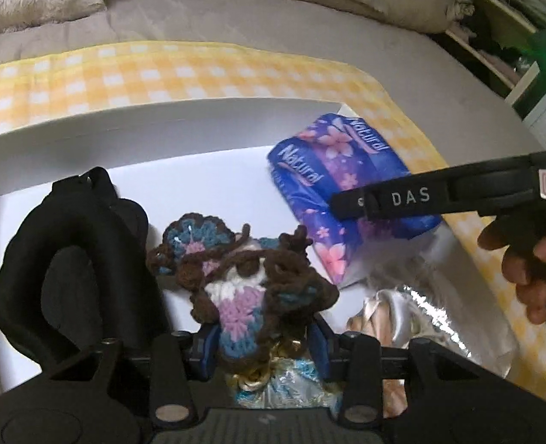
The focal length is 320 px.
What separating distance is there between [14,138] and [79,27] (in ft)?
1.036

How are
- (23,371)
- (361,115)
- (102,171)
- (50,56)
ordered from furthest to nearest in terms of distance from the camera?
1. (361,115)
2. (50,56)
3. (102,171)
4. (23,371)

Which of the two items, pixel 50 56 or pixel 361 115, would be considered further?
pixel 361 115

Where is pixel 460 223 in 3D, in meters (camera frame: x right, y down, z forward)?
(0.229, -0.001, 0.343)

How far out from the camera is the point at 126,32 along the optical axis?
1.143 ft

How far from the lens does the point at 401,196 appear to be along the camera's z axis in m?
0.160

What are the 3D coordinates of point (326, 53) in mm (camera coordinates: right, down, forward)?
(95, -304, 513)

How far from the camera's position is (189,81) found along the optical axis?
31.0 centimetres

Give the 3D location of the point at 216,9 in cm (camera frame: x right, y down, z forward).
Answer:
(-10.5, -40.9, 50.7)

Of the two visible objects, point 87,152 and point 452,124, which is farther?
point 452,124

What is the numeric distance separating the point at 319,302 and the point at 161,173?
0.153 metres

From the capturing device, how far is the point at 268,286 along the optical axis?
0.415 feet

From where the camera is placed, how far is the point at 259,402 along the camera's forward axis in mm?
118

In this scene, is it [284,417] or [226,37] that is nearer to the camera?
[284,417]

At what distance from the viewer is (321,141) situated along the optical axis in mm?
226

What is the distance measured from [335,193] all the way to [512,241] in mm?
115

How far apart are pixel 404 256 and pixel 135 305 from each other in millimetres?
187

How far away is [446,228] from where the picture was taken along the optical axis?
23.5 centimetres

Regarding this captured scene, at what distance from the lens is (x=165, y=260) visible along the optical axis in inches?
5.74

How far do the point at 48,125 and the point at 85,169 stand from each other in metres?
0.046

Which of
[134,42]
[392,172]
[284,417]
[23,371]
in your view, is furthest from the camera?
[134,42]

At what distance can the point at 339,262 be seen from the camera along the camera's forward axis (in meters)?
0.208

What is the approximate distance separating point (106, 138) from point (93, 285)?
10.9cm
